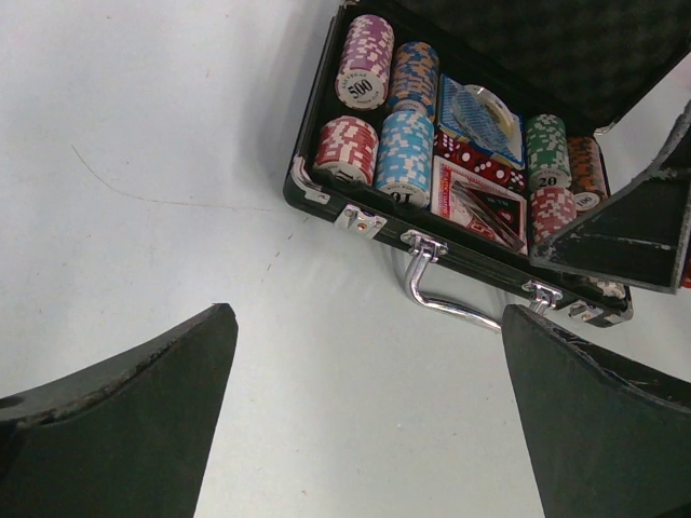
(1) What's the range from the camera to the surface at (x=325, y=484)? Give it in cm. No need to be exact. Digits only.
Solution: 24
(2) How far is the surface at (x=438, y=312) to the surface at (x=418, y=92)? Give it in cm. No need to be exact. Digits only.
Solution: 17
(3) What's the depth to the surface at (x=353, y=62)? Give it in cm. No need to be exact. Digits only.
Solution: 34
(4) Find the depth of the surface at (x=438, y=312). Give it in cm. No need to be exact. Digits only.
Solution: 32
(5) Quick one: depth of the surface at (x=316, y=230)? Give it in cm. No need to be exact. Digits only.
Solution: 31
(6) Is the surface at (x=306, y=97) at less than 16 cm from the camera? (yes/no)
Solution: no
